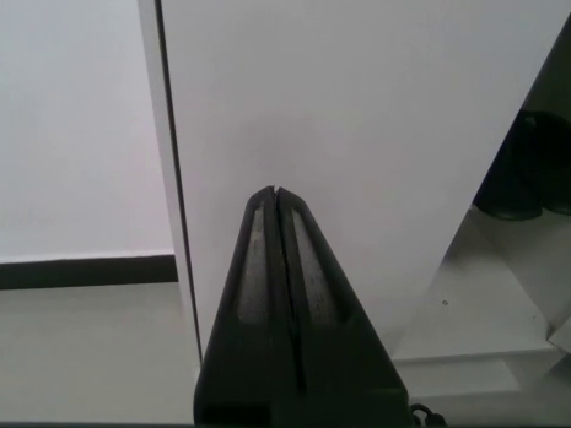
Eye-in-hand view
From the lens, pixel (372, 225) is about 351 mm away.
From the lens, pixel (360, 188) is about 320 mm away.
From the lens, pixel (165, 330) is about 716 mm away.
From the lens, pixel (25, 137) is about 552 mm away.
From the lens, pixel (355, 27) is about 235 mm away.
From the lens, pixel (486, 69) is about 273 mm away.
